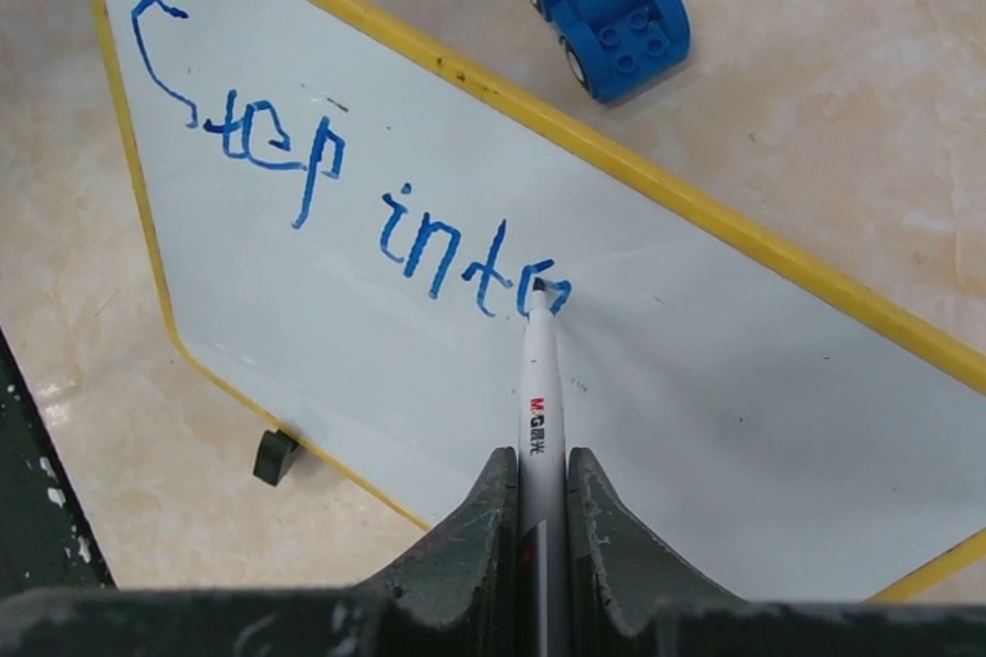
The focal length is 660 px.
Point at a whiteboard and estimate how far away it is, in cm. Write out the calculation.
Pixel: (366, 190)
Opposite edges: (118, 107), (941, 575)
Size in pixels = √((941 − 118)² + (575 − 107)²) = 947 px
Physical size ≈ 29.7 cm
Distance from the camera = focal length × physical size / size in pixels = 660 × 29.7 / 947 = 20.7 cm
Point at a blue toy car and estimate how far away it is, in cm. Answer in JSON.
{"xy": [622, 37], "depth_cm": 32.0}
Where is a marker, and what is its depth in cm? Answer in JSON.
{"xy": [541, 443], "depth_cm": 13.6}
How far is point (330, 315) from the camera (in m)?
0.24
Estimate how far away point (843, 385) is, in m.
0.16
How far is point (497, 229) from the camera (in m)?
0.18
